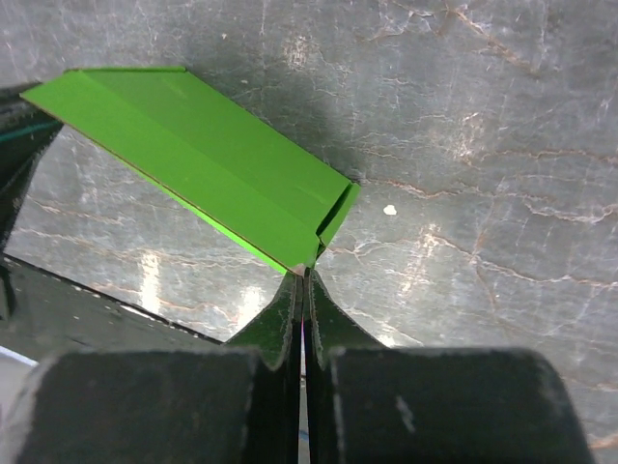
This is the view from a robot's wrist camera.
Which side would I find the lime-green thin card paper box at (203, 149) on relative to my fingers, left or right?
left
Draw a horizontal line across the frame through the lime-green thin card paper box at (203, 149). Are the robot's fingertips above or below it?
below
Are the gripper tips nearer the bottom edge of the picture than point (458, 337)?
no
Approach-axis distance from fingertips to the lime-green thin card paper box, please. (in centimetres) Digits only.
4.9
